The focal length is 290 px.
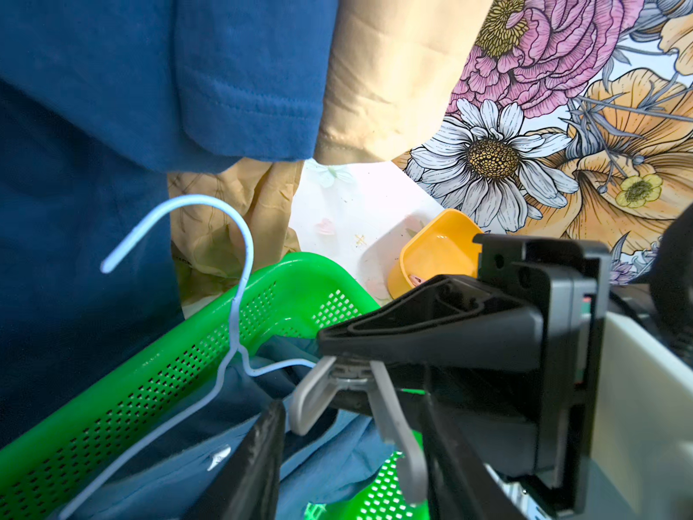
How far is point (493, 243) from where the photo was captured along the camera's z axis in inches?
5.41

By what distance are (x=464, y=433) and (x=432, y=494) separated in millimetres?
31

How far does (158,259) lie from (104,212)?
0.261ft

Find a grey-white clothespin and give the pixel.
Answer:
[392,432]

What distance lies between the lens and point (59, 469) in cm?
21.6

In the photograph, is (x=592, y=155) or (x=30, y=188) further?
(x=592, y=155)

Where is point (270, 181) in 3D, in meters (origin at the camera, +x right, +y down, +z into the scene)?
(-0.056, -0.054, 0.216)

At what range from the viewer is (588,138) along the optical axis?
1.664ft

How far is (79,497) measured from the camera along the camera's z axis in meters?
0.150

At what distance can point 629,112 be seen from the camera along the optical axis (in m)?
0.461

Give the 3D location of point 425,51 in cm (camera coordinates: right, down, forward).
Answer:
(3.6, -8.9, 12.9)

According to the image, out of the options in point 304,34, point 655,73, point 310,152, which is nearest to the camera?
point 304,34

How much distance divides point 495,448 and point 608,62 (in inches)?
24.30

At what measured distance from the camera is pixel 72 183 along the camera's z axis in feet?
0.540

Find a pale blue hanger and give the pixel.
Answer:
[234, 321]

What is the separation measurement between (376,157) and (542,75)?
0.542 m

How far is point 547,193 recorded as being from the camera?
1.931 feet

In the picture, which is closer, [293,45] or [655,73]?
[293,45]

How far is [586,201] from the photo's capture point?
55.7cm
